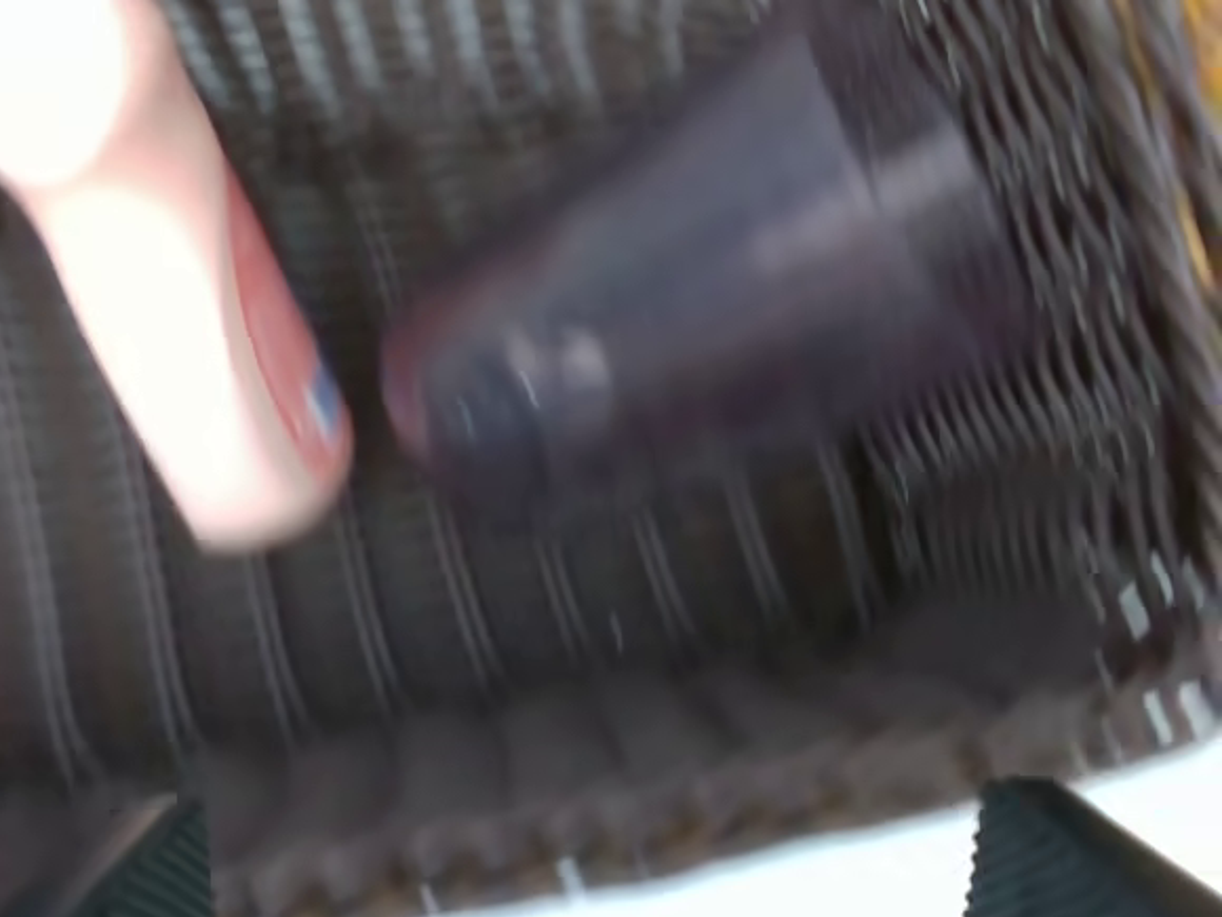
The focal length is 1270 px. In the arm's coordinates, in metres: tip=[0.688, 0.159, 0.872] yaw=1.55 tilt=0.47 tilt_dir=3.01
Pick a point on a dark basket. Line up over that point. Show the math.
Dark basket: pixel (414, 686)
Where the gripper would land: (532, 696)
Gap right in the picture ≈ -0.026 m
Gap up in the picture ≈ 0.002 m
Picture right, in the arm's axes = (cos(yaw), sin(yaw)) = (cos(1.55), sin(1.55)) = (0.021, 1.000)
Picture up, in the arm's axes = (-sin(yaw), cos(yaw)) = (-1.000, 0.021)
Move = gap right * picture right + gap up * picture up = -0.026 * (0.021, 1.000) + 0.002 * (-1.000, 0.021) = (-0.003, -0.026) m
New position = tip + move = (0.688, 0.159) + (-0.003, -0.026) = (0.685, 0.133) m
Length of the move = sqrt((-0.003)^2 + (-0.026)^2) = 0.026 m
Lined up before moving (within 0.02 m)? 0.026 >= 0.02, so no
